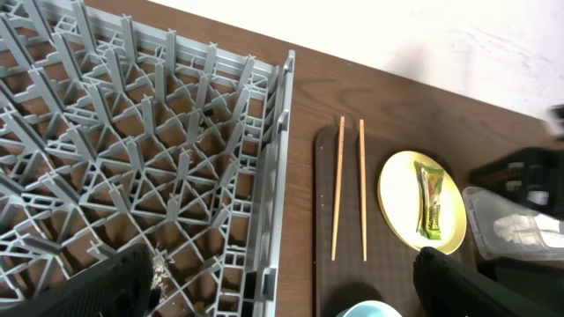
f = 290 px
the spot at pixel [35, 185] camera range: 30.9 centimetres
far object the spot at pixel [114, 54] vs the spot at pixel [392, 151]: the spot at pixel [392, 151]
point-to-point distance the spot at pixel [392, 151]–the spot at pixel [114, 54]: 46.5 centimetres
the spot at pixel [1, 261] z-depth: 27.8 centimetres
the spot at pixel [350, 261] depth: 41.9 centimetres
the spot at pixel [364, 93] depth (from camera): 58.2 centimetres
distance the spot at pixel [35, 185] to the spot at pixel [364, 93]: 53.8 centimetres
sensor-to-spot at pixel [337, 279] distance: 40.1 centimetres
